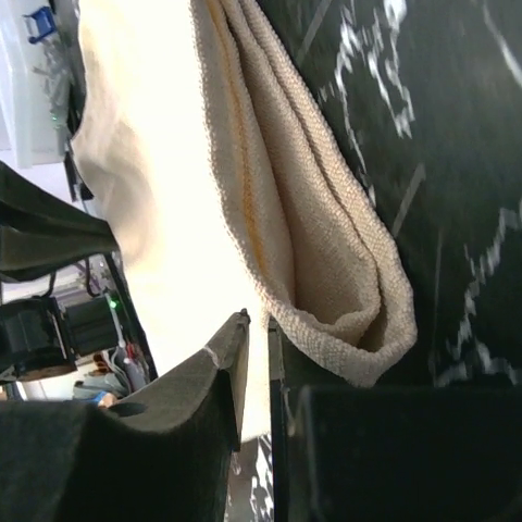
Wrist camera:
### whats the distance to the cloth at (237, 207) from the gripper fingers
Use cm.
4.6 cm

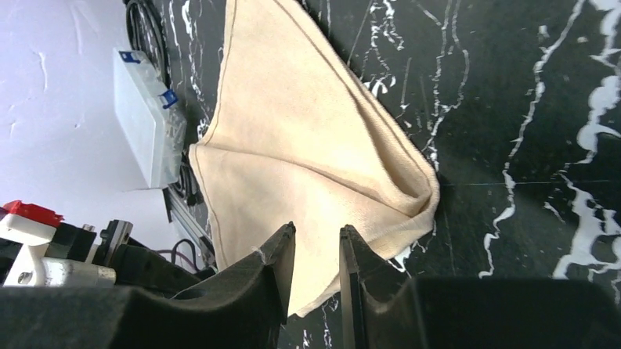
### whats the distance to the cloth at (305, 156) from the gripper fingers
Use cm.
15.0 cm

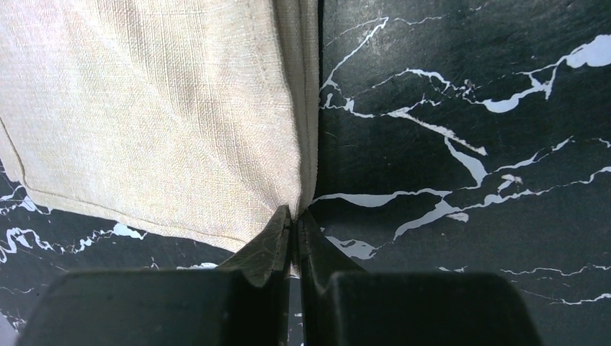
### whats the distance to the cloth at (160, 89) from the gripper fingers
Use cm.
8.4 cm

